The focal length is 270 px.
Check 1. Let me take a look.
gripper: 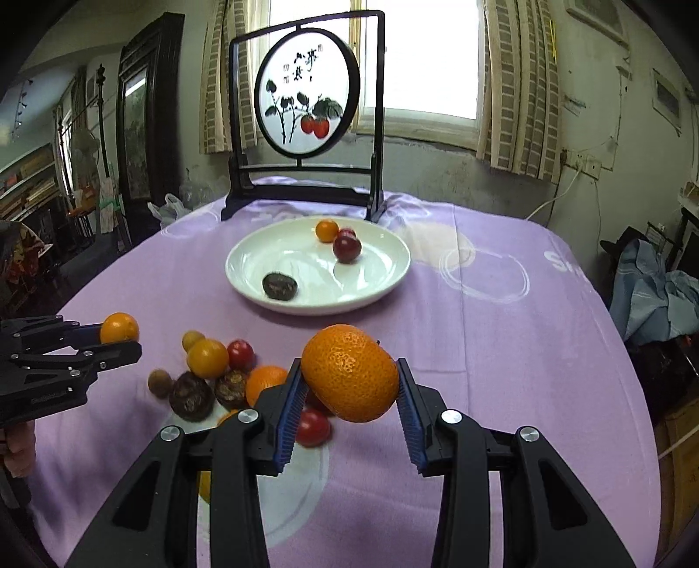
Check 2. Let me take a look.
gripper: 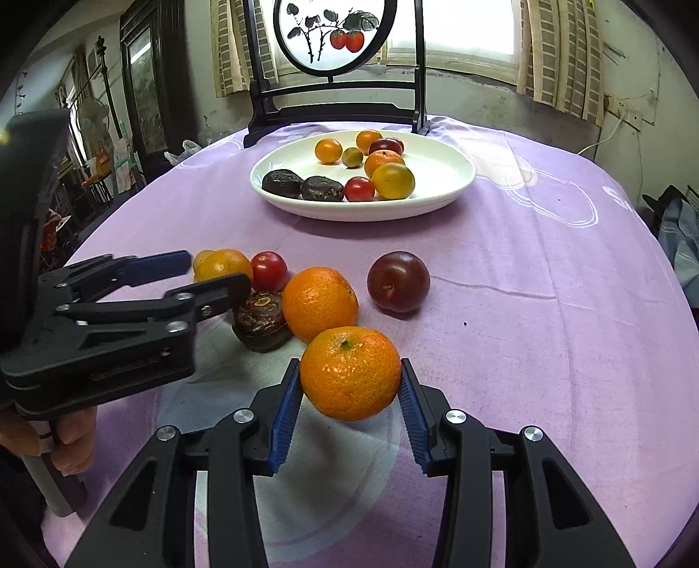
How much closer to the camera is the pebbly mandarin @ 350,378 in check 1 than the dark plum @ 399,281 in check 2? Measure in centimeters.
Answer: 5.9 cm
